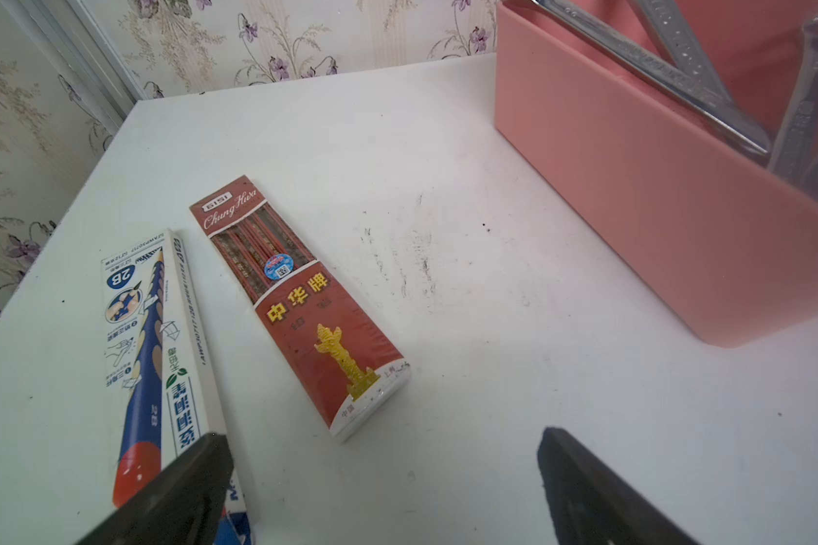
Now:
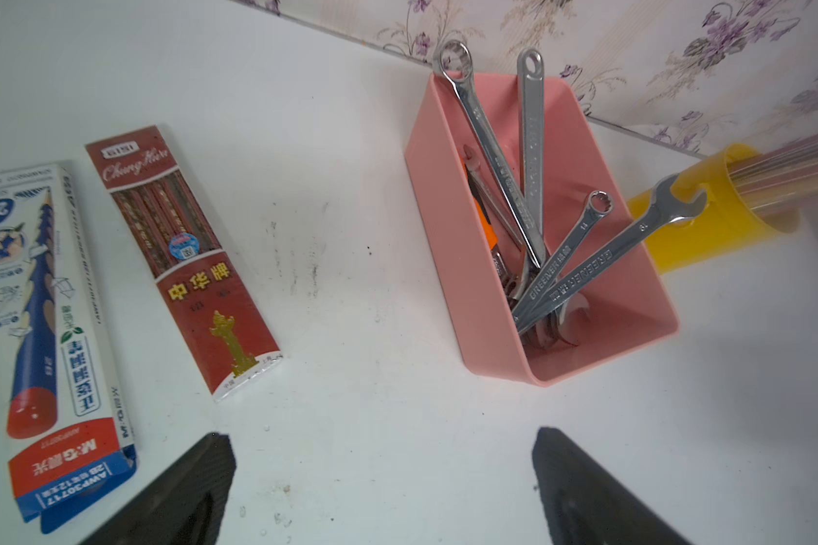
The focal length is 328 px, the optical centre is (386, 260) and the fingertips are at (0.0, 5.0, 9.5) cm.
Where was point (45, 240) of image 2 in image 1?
[156, 291]
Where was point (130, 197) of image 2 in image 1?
[227, 237]
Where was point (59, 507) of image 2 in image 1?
out of view
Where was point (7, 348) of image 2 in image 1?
[120, 402]
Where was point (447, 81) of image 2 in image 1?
out of view
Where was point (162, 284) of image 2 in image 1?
[260, 308]
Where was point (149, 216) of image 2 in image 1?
[244, 249]
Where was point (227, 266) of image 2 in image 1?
[325, 275]
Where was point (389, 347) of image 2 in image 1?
[556, 333]
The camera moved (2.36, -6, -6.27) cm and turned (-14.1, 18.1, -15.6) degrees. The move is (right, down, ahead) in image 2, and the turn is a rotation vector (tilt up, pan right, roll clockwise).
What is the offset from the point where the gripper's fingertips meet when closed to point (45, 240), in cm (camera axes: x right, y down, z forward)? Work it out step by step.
Same point in image 1: (156, 291)
Lens distortion: small
Without the rotation = (156, 291) rotated by (14.1, -18.1, 15.6) degrees = (-52, 98)
Disparity in y = 98 − 240 = -142 px
Pixels from centre = 98 − 260 = -162 px
Depth = (focal length × move down − pixels from centre × move ahead) / disparity = (328 × (-6) − (-162) × (-6.27)) / (-142) = (-1968 − 1015.74) / (-142) = -2983.74 / (-142) = 21.0 cm
Right of the camera = (x − centre x) × depth / focal length = (45 − 386) × 21.0 / 328 = -21.8 cm
Down from the camera = (y − centre y) × depth / focal length = (240 − 260) × 21.0 / 328 = -1.3 cm
Offset = (right, down, depth) − fingertips = (-21.8, -1.3, 21.0) − (0.0, 5.0, 9.5) = (-21.8, -6.3, 11.5) cm
Is that point where the fingertips would close? no
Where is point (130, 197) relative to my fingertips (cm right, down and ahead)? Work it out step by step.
Same point in image 1: (227, 237)
Lens distortion: small
Without the rotation = (227, 237) rotated by (14.1, -18.1, 15.6) degrees = (81, 61)
Disparity in y = 61 − 197 = -136 px
Pixels from centre = 61 − 260 = -199 px
Depth = (focal length × move down − pixels from centre × move ahead) / disparity = (328 × (-6) − (-199) × (-6.27)) / (-136) = (-1968 − 1247.73) / (-136) = -3215.73 / (-136) = 23.6 cm
Right of the camera ≈ -18.4 cm
Down from the camera ≈ -4.3 cm
Offset = (right, down, depth) − fingertips = (-18.4, -4.3, 23.6) − (0.0, 5.0, 9.5) = (-18.4, -9.3, 14.1) cm
Is that point where the fingertips would close? no
